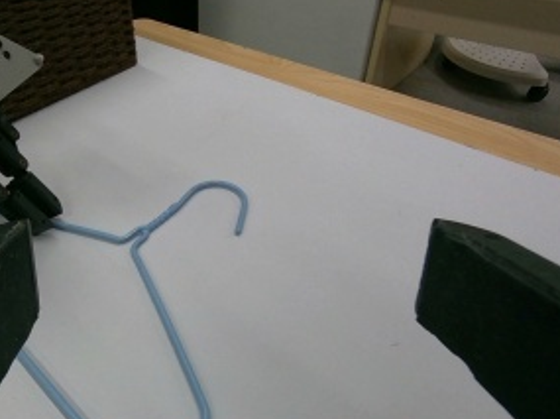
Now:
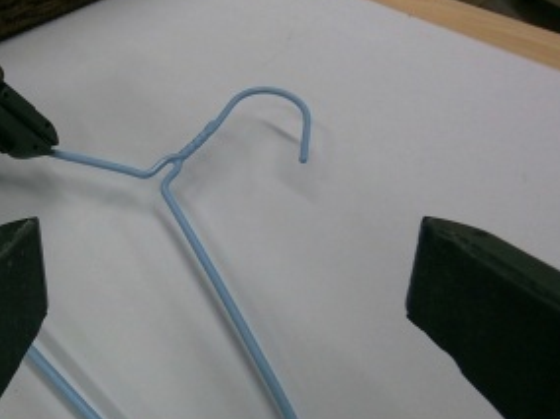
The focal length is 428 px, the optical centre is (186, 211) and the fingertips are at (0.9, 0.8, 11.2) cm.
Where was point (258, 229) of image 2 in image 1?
[206, 281]
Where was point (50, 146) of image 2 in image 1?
[47, 219]
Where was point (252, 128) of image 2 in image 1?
[203, 209]
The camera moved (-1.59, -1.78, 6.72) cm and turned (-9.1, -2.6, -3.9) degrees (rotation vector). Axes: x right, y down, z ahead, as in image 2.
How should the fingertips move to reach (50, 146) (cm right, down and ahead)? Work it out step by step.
In image 1: (47, 219)
Lens distortion: too large to triangulate
Depth by eye: about 22.9 cm
Right of the camera = (x - centre x) * depth / focal length = (50 - 186) * 22.9 / 428 = -7.3 cm
Down from the camera = (y - centre y) * depth / focal length = (146 - 211) * 22.9 / 428 = -3.5 cm
From the fingertips = (right, down, depth) - fingertips = (-7.3, -3.5, 22.9) - (0.9, 0.8, 11.2) = (-8.2, -4.3, 11.7) cm
Would the fingertips close on that exact spot? no
